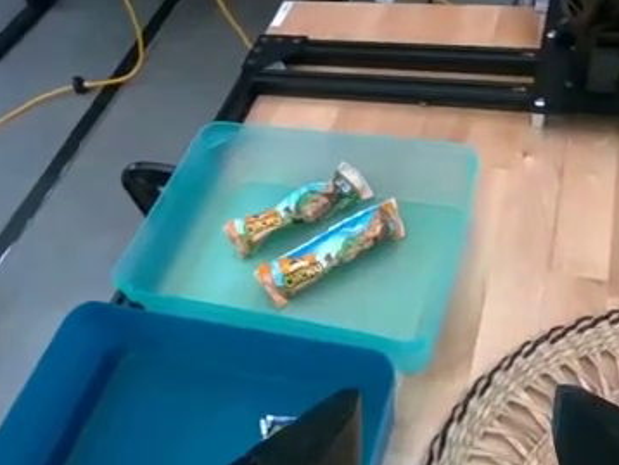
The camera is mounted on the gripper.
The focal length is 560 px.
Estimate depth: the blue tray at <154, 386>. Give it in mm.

Roughly 454mm from the viewpoint.

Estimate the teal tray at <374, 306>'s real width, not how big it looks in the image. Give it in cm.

Close to 25.9cm.

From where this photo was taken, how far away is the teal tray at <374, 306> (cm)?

Depth: 46.6cm.

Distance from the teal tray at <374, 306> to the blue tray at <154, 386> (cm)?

That's roughly 19.0cm.

